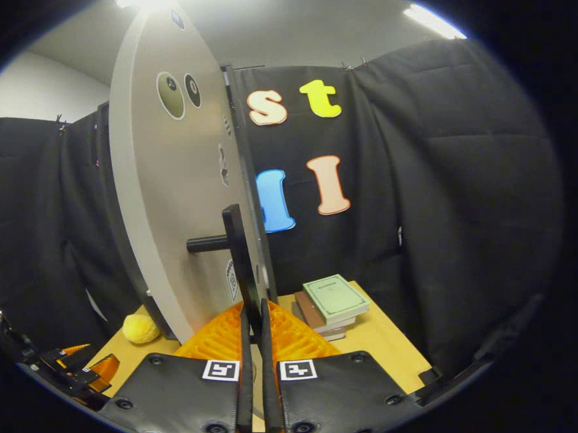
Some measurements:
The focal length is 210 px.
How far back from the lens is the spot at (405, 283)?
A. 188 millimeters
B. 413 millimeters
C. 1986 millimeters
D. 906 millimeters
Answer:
B
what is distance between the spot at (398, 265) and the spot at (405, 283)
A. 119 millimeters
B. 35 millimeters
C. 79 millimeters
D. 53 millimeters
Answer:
D
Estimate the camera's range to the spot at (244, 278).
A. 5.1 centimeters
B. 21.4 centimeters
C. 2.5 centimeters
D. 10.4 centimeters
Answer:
D
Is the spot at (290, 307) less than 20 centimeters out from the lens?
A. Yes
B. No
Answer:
B
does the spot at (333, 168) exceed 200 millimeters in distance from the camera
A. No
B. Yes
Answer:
B
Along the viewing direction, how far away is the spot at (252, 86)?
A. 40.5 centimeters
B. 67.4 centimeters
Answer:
A
